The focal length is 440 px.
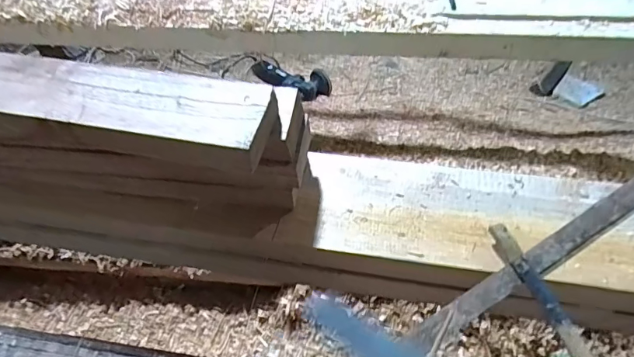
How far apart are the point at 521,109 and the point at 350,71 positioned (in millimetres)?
572

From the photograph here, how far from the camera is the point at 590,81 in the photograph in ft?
4.50

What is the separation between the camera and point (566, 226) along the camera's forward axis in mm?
392

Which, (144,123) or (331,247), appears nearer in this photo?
(144,123)

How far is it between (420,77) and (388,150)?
759 millimetres

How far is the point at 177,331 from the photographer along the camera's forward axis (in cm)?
75.7

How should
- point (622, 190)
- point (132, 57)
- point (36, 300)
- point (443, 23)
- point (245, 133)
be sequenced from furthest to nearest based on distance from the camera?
point (132, 57) > point (36, 300) > point (443, 23) > point (622, 190) > point (245, 133)

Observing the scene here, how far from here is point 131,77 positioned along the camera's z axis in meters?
0.37

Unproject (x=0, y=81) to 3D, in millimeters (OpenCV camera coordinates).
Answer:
(-286, -88, 391)

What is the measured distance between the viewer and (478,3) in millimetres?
697

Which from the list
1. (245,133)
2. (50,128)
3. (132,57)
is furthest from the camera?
(132,57)

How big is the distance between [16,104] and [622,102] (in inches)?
60.59

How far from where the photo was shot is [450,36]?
68.6 cm

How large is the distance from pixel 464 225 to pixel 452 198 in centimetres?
3.2

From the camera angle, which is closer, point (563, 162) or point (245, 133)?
point (245, 133)

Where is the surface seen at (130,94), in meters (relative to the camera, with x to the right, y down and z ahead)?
(-0.157, -0.071, 0.365)

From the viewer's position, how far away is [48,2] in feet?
2.57

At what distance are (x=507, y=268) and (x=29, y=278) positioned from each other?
843mm

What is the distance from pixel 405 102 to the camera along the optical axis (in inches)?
53.33

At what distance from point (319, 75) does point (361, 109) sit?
17.8cm

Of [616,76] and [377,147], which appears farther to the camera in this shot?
[616,76]

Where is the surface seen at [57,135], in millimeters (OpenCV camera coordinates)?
(-224, -37, 375)

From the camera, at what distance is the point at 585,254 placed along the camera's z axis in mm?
379
